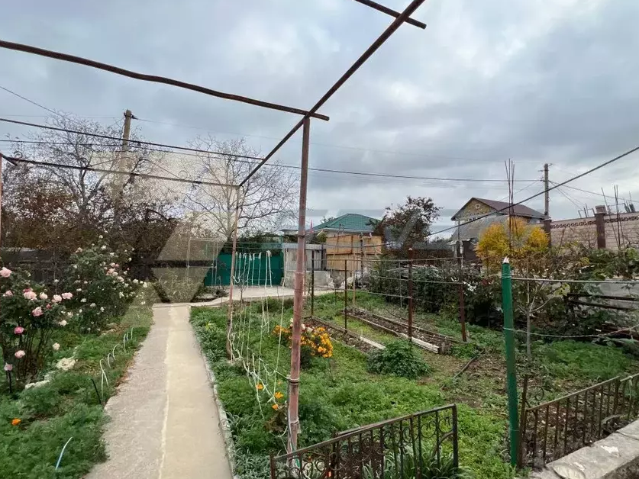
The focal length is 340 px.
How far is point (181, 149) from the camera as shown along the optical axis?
3.27m

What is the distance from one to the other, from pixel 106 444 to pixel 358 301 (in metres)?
8.38

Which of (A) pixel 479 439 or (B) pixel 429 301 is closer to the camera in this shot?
(A) pixel 479 439

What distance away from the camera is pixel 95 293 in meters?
6.47

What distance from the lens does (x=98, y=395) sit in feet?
11.1

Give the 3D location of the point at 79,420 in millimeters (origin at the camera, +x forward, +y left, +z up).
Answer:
(2860, 2067, -1559)

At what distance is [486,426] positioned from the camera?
9.71ft

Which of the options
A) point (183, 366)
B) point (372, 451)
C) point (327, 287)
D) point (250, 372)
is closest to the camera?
point (372, 451)

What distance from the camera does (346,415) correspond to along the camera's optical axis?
3.10 m

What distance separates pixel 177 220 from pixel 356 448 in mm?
12289

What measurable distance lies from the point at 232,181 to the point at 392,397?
10.6 meters

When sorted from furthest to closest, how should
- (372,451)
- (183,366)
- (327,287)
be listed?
(327,287) > (183,366) > (372,451)

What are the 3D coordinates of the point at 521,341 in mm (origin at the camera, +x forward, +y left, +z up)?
(5736, -3407, -1723)

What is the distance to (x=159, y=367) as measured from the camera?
4710mm

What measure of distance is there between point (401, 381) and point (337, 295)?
7.64 meters

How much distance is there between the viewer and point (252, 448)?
2.58 m

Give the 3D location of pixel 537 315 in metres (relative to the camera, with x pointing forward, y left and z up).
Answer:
(6.45, -4.13, -1.45)

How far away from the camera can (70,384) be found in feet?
12.1

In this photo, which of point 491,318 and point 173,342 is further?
point 491,318

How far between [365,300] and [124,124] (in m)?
10.6

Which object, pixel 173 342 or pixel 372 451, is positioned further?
pixel 173 342

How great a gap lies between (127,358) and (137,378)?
83 cm

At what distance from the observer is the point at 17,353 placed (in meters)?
3.42
